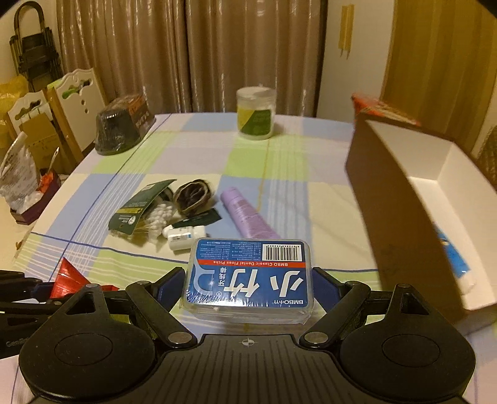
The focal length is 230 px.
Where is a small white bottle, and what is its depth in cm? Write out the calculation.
Location: (183, 234)
Opposite edges: (184, 227), (185, 249)
Size in the image = √((185 − 184)² + (249 − 227)²) = 22 px
Real size ≈ 2.7 cm
Distance = focal length × real size / size in the image = 230 × 2.7 / 22 = 28.2 cm
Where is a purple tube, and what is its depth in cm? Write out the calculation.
Location: (248, 214)
Opposite edges: (236, 228), (256, 210)
Size in the image = √((256 − 236)² + (228 − 210)²) = 27 px
Real size ≈ 3.6 cm
Distance = focal length × real size / size in the image = 230 × 3.6 / 27 = 30.7 cm
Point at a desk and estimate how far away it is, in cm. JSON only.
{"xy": [279, 162], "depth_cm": 42.2}
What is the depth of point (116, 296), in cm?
7.8
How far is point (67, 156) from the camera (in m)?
0.842
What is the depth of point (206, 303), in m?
0.117
